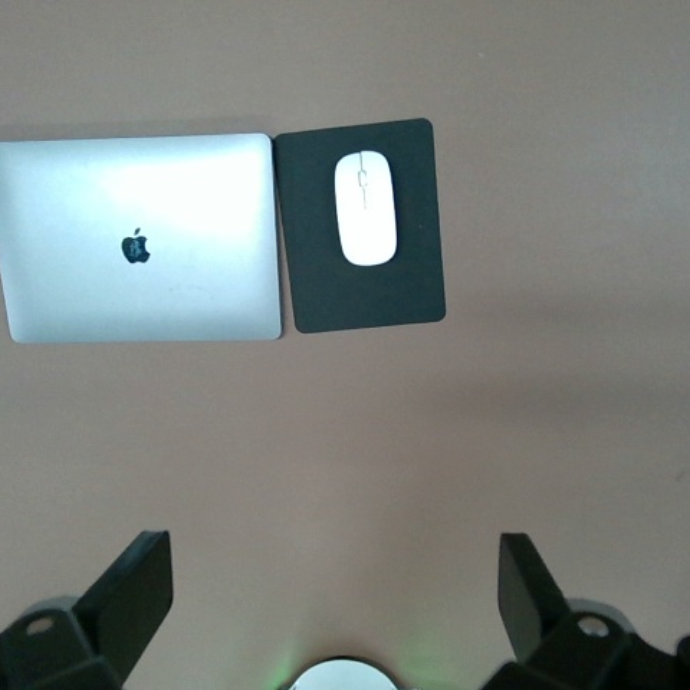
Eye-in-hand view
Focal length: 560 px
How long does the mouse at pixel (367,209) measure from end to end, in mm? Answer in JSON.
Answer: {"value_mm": 112}
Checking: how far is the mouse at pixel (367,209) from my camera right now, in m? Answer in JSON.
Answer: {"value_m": 0.569}
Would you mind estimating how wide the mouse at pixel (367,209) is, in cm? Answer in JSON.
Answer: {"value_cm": 5.9}
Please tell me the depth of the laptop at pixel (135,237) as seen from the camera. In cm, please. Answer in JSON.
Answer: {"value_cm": 58.2}
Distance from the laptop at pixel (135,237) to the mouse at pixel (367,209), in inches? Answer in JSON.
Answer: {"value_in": 9.6}
